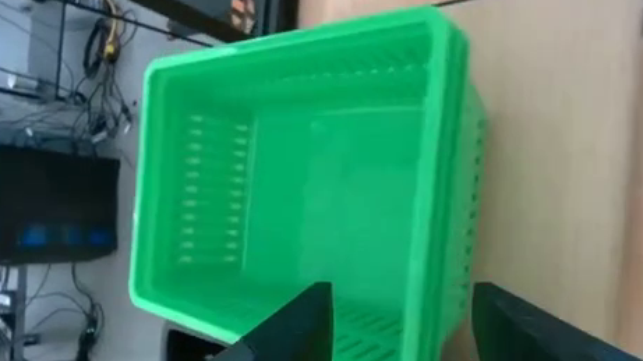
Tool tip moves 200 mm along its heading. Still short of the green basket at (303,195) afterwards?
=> no
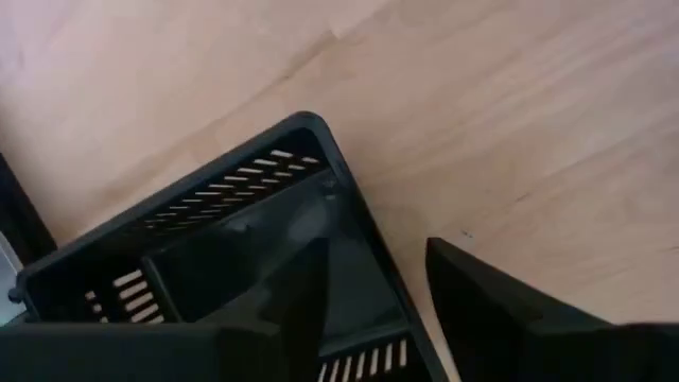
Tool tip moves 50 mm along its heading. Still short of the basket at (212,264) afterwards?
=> yes
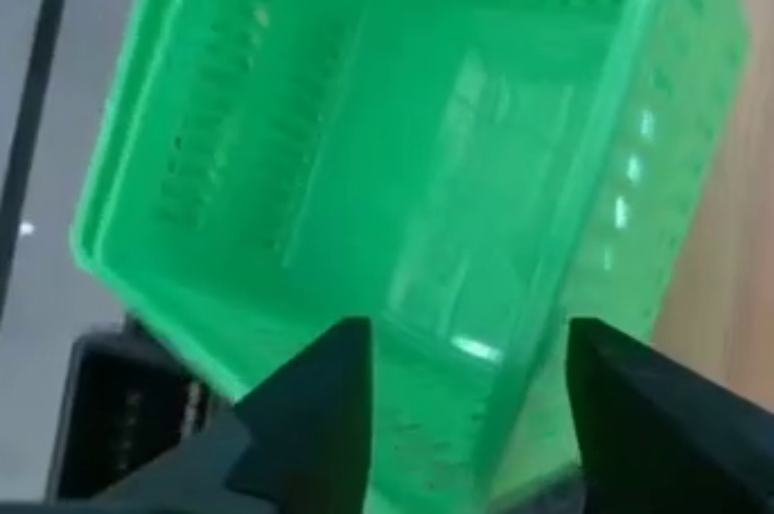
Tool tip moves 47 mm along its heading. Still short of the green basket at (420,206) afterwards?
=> yes
